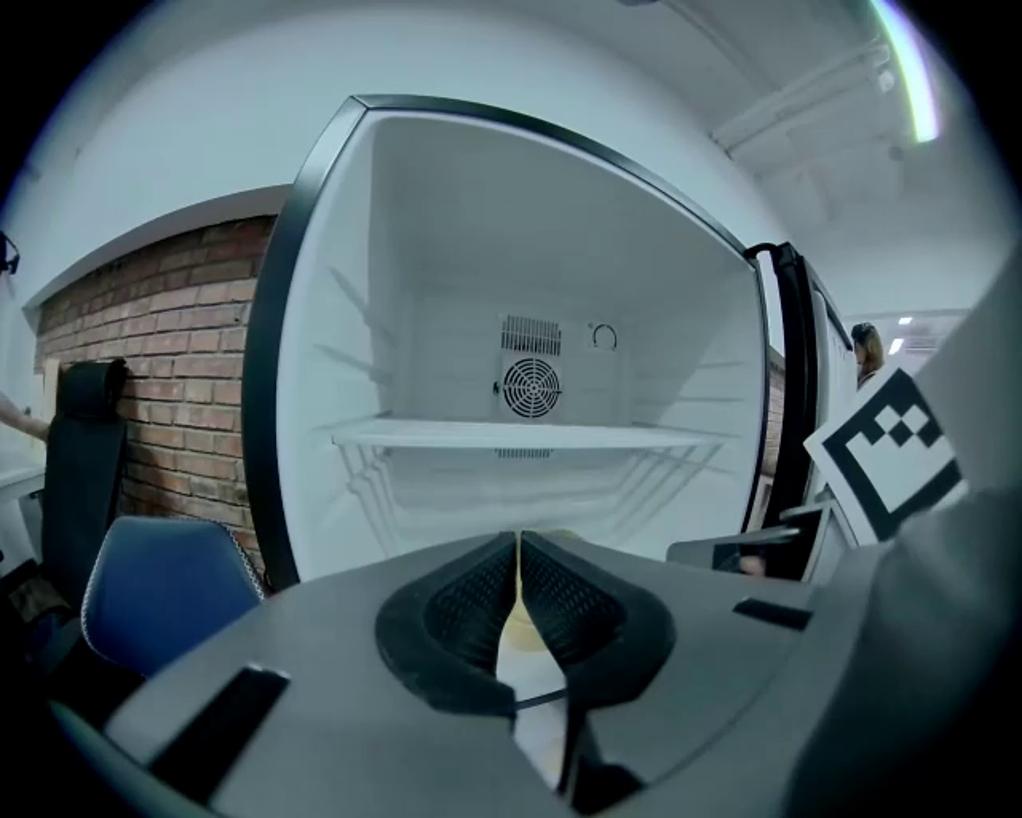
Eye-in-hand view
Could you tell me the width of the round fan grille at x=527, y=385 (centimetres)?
Around 8.5 cm.
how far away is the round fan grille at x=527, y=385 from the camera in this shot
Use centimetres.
Around 32.8 cm.
